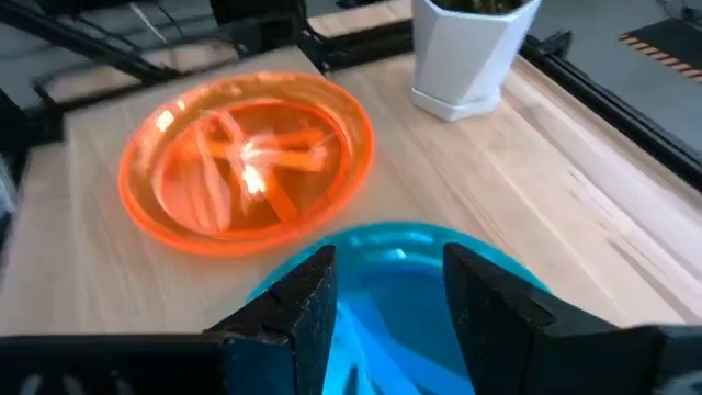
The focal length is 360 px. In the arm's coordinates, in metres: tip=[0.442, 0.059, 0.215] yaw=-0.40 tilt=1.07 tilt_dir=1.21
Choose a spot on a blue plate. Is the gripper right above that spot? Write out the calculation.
Blue plate: at (396, 349)
Going straight down, the gripper lands at: (392, 340)
Gap right in the image ≈ 0.002 m
Gap up in the image ≈ -0.004 m
Image right, in the arm's axes = (cos(yaw), sin(yaw)) = (cos(-0.40), sin(-0.40)) = (0.921, -0.389)
Image up, in the arm's axes = (-sin(yaw), cos(yaw)) = (0.389, 0.921)
Move = gap right × image right + gap up × image up = 0.002 × (0.921, -0.389) + (-0.004) × (0.389, 0.921) = (0.000, -0.004) m
Target = tip + move = (0.442, 0.059) + (0.000, -0.004) = (0.442, 0.055) m
Distance to move = √(0.000² + (-0.004)²) = 0.004 m
Lined up (within 0.02 m)? 0.004 < 0.02, so yes
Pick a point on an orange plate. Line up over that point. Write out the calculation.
Orange plate: at (245, 165)
Going straight down, the gripper lands at: (392, 340)
Gap right in the image ≈ -0.089 m
Gap up in the image ≈ 0.112 m
Image right, in the arm's axes = (cos(yaw), sin(yaw)) = (cos(-0.40), sin(-0.40)) = (0.921, -0.389)
Image up, in the arm's axes = (-sin(yaw), cos(yaw)) = (0.389, 0.921)
Move = gap right × image right + gap up × image up = -0.089 × (0.921, -0.389) + 0.112 × (0.389, 0.921) = (-0.038, 0.138) m
Target = tip + move = (0.442, 0.059) + (-0.038, 0.138) = (0.404, 0.197) m
Distance to move = √((-0.038)² + 0.138²) = 0.143 m
Lined up before moving (within 0.02 m)? 0.143 ≥ 0.02, so no
